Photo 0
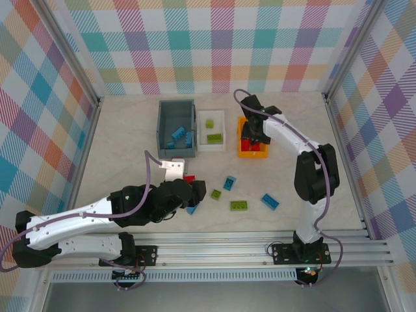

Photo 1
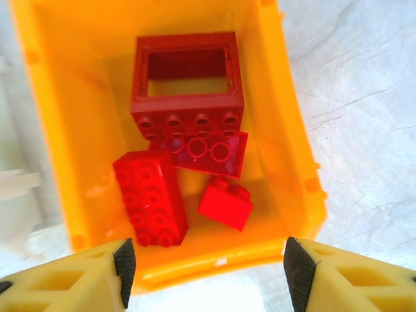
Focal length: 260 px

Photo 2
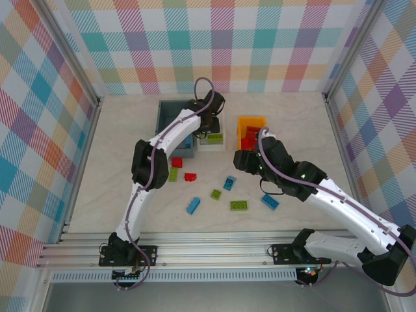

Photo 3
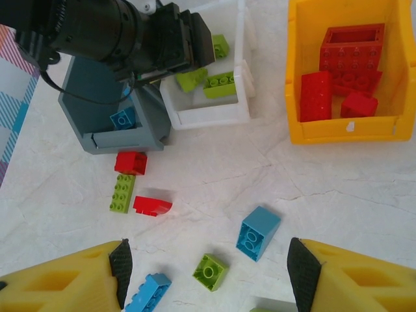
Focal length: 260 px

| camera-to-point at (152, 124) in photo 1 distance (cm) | 14 |
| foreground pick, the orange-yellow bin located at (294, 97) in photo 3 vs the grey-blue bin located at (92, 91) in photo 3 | orange-yellow bin |
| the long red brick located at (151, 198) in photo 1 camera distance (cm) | 16 |
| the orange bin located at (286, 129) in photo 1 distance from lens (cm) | 12 |
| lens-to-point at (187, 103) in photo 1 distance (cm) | 14 |
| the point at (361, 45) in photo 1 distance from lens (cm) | 19 |
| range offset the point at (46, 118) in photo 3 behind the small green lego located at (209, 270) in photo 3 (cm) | 29 |
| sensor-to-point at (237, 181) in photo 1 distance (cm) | 19 |
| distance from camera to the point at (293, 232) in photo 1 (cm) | 15 |
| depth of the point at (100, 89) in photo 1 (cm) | 17 |
